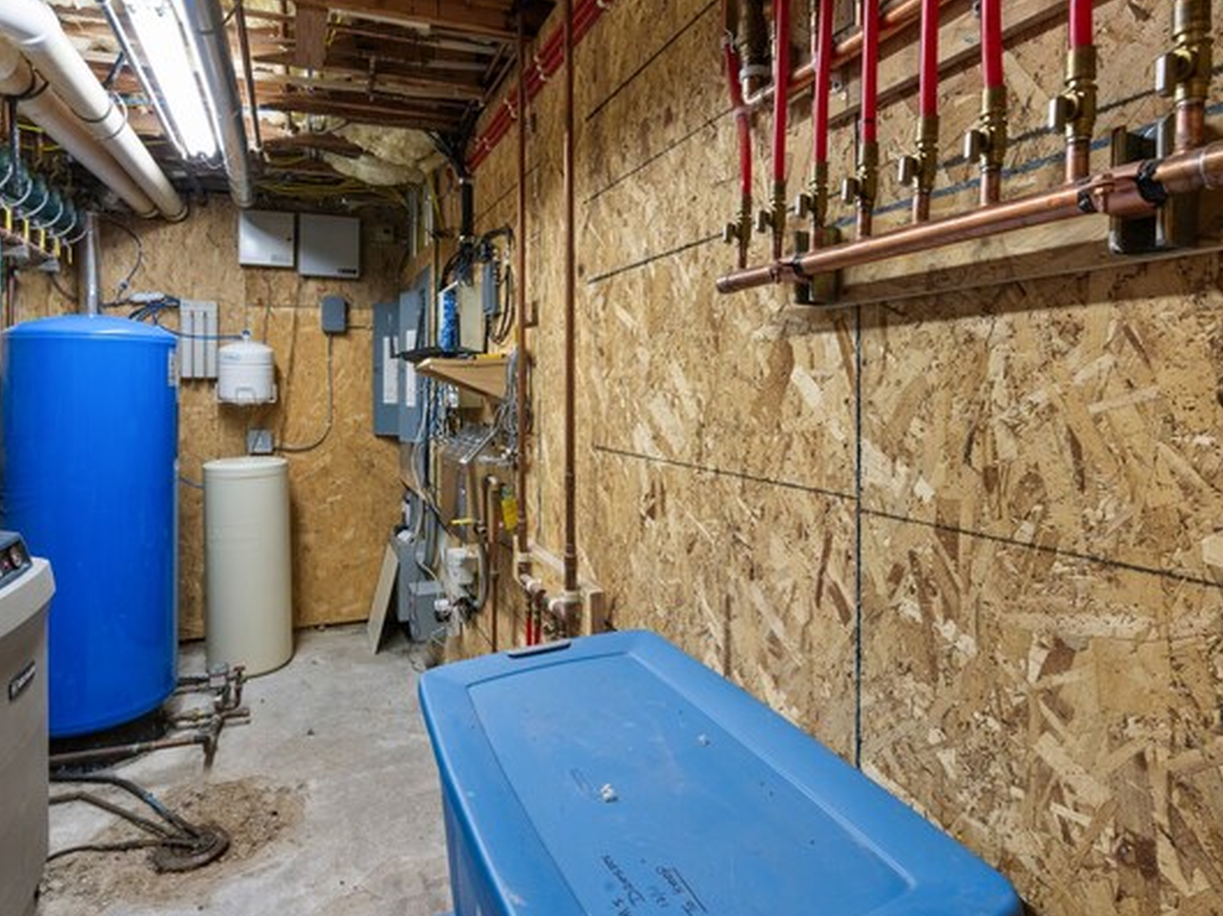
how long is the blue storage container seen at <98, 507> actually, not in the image 5.0 feet
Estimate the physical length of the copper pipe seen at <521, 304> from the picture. 5.7 feet
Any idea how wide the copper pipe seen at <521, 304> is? 0.1 feet
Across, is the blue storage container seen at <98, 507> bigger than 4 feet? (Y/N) N
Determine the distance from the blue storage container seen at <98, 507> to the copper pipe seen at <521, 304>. 5.8 feet
